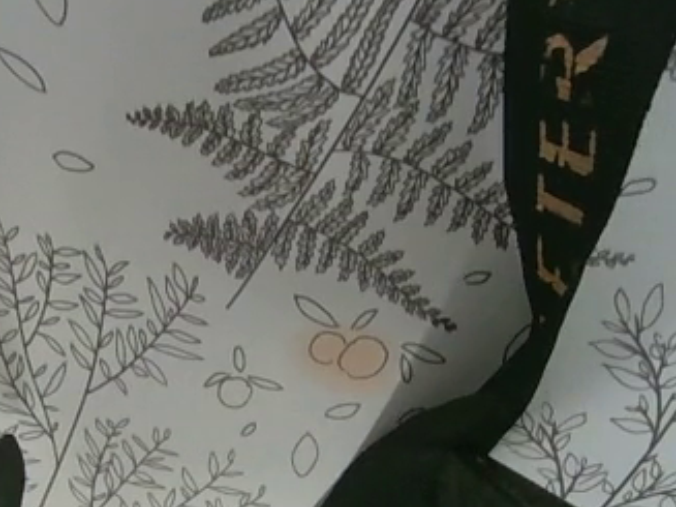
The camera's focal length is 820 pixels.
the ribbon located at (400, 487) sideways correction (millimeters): right 32
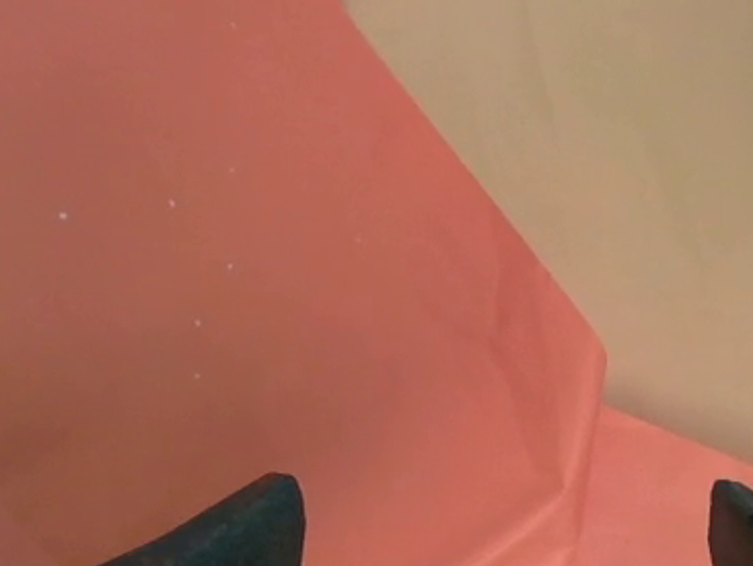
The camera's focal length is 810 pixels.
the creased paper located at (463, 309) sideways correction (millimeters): left 14
